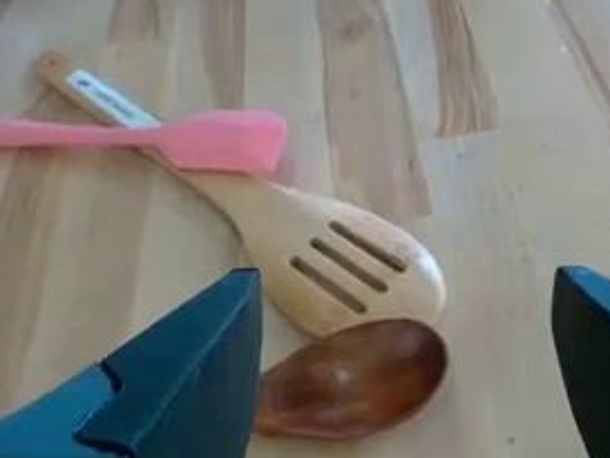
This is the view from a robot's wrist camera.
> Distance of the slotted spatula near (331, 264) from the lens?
30.6 centimetres
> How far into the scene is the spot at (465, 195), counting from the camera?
32.6 centimetres
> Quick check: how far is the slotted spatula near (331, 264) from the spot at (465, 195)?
7.1 centimetres
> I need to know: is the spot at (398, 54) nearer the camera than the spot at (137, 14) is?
yes
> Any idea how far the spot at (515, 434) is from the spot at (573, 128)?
15.8 centimetres
